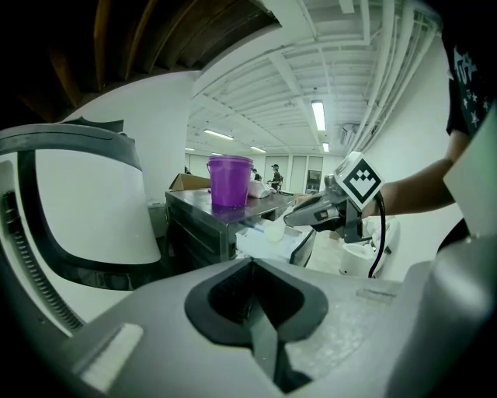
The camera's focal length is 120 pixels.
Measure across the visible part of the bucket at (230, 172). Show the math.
Physical size ≈ 12.8 cm
Opposite edges: (211, 180), (248, 180)
Apparent size = 248 − 211 = 37 px
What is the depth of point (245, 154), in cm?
483.5
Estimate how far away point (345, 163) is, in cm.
16.5
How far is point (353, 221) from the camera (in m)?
0.156
